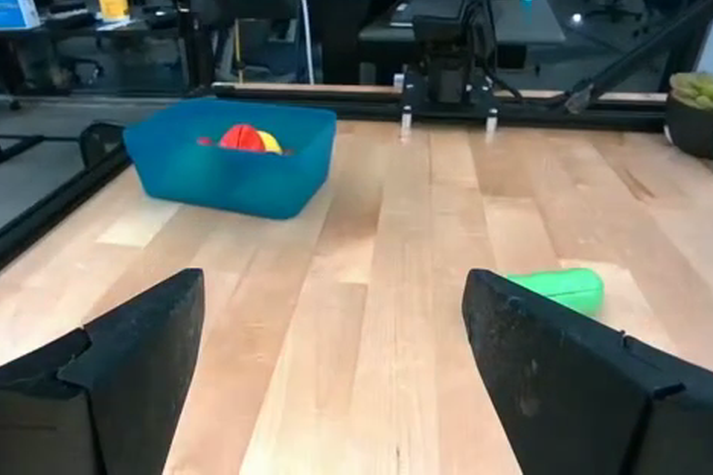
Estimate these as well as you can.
Input: I want to know the distance between the gripper fingertips and the blue tupperware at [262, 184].
1: 16.4 centimeters
2: 32.4 centimeters
3: 8.3 centimeters
Output: 2
